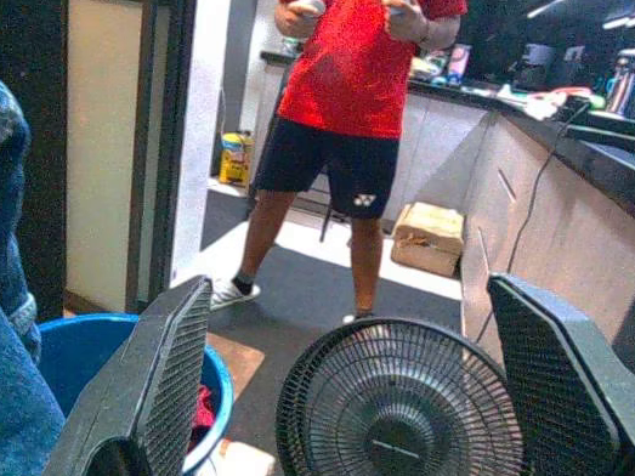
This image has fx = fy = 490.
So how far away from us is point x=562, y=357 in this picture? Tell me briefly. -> Around 8.4 cm.
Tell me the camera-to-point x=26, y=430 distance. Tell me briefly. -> Depth: 16.1 cm.
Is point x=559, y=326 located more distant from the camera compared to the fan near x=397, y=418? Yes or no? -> No
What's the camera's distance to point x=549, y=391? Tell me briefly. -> Close to 8.8 cm.
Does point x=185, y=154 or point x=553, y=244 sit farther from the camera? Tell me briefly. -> The farther one is point x=185, y=154.
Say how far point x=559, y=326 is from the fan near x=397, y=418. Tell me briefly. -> Around 55.4 cm, point to point.
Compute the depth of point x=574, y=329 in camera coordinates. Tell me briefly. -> I'd estimate 8.6 cm.
